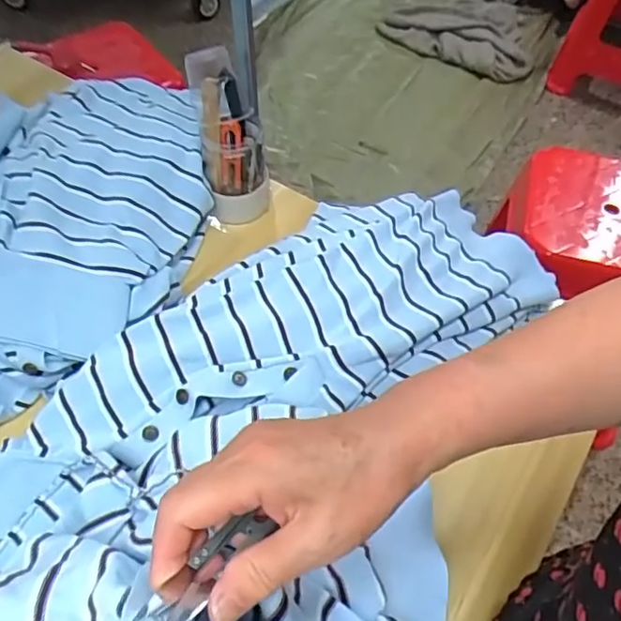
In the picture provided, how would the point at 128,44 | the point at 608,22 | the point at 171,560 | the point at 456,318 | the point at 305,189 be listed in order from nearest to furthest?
the point at 171,560 → the point at 456,318 → the point at 128,44 → the point at 305,189 → the point at 608,22

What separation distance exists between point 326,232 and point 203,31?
205.5cm

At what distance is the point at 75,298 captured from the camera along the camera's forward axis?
1.945ft

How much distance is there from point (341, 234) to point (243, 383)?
202 mm

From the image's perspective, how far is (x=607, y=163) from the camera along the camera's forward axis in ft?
3.90

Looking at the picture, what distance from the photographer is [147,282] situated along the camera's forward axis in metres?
0.61

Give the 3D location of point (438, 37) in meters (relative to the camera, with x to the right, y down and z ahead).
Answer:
(0.497, -1.057, 2.336)

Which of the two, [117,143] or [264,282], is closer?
[264,282]

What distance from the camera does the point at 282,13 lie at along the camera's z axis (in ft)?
7.51

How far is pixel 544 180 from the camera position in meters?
1.15

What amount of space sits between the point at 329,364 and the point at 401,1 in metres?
2.42

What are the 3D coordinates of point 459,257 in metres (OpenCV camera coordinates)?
(0.158, -0.056, 0.641)

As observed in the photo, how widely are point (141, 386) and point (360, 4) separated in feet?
7.48

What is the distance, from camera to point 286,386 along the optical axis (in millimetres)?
539

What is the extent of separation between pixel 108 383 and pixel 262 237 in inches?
10.86

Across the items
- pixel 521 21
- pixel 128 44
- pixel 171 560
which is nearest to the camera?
pixel 171 560

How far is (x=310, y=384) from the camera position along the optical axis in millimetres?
540

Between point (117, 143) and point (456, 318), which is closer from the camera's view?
point (456, 318)

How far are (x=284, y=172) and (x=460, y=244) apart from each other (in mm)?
1296

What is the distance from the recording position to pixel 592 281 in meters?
1.06

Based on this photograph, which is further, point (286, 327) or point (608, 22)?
point (608, 22)

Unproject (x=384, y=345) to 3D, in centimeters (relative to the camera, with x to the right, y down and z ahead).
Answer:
(6.9, 3.3, 56.3)

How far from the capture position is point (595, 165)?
3.857 ft
